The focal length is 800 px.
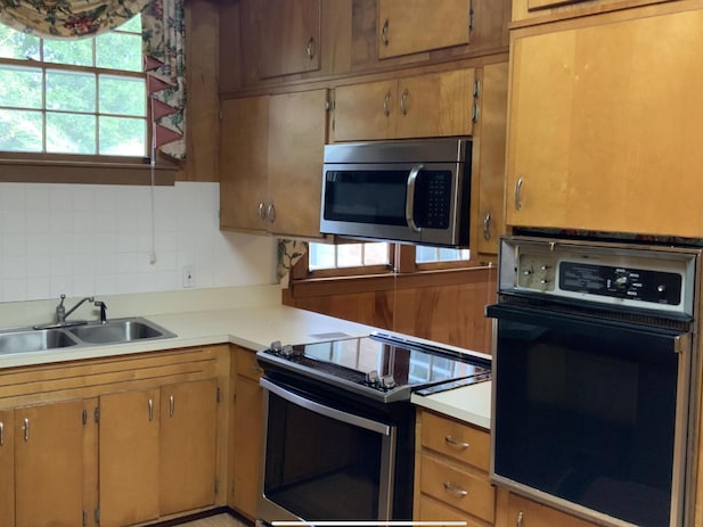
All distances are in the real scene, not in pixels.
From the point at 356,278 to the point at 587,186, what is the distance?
2.58m

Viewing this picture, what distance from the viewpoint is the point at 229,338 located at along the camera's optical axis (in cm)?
344

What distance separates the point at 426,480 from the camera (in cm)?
256

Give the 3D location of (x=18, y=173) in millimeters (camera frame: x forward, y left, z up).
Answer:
(3411, 1419, 384)

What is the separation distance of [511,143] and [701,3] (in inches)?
23.1

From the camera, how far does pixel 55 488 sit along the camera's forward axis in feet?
10.1

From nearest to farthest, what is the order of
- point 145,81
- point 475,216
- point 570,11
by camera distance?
point 570,11 → point 475,216 → point 145,81

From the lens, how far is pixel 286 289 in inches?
167

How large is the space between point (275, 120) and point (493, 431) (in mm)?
1886

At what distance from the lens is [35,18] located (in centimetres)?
328

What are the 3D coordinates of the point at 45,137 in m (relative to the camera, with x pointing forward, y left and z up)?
(3.49, 1.34, 0.55)

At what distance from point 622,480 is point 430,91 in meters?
1.46

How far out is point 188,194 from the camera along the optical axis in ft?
12.8

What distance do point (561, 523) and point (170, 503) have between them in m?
1.85

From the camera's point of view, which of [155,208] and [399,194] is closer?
[399,194]

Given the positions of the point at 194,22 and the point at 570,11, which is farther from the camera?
the point at 194,22

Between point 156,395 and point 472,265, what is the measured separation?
2646mm

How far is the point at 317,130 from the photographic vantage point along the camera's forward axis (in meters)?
3.32

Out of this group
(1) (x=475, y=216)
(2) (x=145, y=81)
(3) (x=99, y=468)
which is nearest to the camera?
(1) (x=475, y=216)

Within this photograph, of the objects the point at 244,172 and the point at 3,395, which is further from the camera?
the point at 244,172

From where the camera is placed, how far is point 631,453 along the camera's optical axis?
191 centimetres

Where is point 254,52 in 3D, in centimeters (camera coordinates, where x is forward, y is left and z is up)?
(368, 45, 97)

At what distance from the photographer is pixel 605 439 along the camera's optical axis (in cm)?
196
